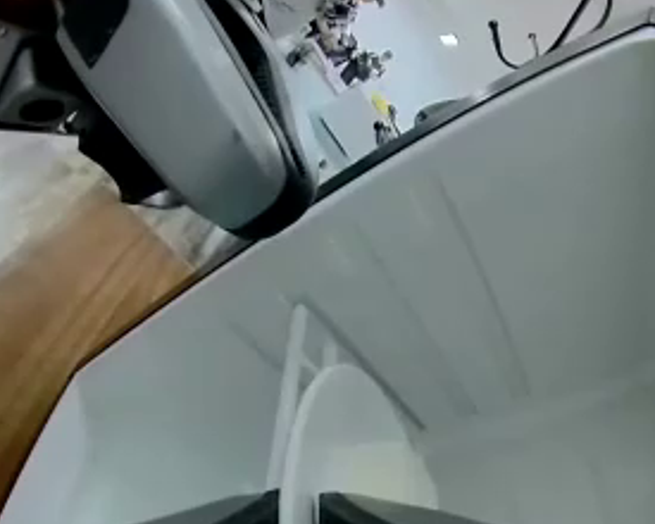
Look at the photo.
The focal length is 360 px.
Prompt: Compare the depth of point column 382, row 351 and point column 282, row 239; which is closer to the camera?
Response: Point column 282, row 239

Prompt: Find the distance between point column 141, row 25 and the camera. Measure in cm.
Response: 6.7 centimetres

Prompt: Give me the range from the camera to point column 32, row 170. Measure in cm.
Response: 114.0 centimetres

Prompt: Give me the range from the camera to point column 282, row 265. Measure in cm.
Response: 18.3 centimetres

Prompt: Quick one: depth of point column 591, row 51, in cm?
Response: 12.5 centimetres

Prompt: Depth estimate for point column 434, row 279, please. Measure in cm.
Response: 17.9 centimetres

